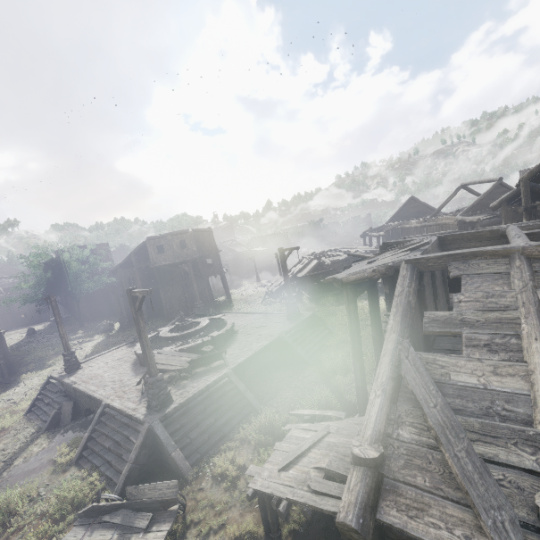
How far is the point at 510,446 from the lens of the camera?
4.27m

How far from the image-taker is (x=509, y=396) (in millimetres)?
4819

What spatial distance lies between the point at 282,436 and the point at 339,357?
528cm

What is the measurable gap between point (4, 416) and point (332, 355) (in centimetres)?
1935

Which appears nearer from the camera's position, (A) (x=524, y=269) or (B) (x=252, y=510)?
(A) (x=524, y=269)

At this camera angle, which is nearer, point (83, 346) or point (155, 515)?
point (155, 515)

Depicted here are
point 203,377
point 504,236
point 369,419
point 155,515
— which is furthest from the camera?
point 203,377

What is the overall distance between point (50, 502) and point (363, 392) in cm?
1117

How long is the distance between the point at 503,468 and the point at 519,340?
2.42 m

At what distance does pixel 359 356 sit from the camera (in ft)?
33.4

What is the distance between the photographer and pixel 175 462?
31.3 feet

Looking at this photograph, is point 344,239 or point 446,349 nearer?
point 446,349

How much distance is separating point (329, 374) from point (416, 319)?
726cm

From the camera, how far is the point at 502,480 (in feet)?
13.3

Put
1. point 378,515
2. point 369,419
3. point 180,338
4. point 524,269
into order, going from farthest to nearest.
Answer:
point 180,338 > point 524,269 > point 369,419 > point 378,515

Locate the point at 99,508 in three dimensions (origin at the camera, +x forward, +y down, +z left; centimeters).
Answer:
(792, 658, 470)

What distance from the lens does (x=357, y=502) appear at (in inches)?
179

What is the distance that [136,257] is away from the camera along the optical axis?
106 feet

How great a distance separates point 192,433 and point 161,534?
3.60 m

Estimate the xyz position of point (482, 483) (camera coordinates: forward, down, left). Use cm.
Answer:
(410, 307, -305)

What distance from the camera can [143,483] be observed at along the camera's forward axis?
9554mm

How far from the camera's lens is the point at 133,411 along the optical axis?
11.1 meters

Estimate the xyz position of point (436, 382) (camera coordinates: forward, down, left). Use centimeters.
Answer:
(556, 220, -323)
